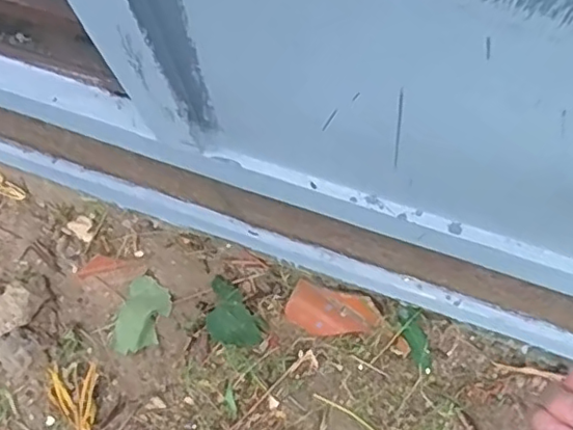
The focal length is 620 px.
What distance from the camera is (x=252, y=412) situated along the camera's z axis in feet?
3.638

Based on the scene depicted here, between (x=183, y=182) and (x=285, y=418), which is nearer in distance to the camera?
(x=183, y=182)

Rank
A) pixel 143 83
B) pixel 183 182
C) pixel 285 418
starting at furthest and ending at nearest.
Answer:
pixel 285 418, pixel 183 182, pixel 143 83

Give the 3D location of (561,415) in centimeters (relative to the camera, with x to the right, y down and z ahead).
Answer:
(14.2, 10.4, 32.7)

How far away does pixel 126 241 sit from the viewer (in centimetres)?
117.5

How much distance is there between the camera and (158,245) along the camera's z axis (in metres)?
1.183

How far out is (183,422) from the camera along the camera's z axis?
1120mm

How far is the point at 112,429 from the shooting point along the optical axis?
111.6 cm

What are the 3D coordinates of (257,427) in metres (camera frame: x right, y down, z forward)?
(-0.051, 0.377, 1.103)

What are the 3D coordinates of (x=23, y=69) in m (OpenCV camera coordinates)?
(-0.267, -0.148, 0.621)

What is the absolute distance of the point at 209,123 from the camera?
0.541 m

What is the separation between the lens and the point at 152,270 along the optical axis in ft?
3.877

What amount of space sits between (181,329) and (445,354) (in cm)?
48.1

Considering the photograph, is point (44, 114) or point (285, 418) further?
point (285, 418)

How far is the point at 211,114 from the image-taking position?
20.52 inches

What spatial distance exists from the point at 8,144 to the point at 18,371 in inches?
16.71

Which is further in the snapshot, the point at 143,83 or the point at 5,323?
the point at 5,323

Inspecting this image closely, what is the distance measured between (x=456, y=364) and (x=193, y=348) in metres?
0.472

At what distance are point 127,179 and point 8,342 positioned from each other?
45.1 cm

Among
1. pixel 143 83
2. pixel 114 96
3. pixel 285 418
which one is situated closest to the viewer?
pixel 143 83

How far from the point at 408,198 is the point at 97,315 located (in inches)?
31.75

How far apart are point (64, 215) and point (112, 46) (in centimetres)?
86.4

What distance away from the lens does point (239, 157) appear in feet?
1.911
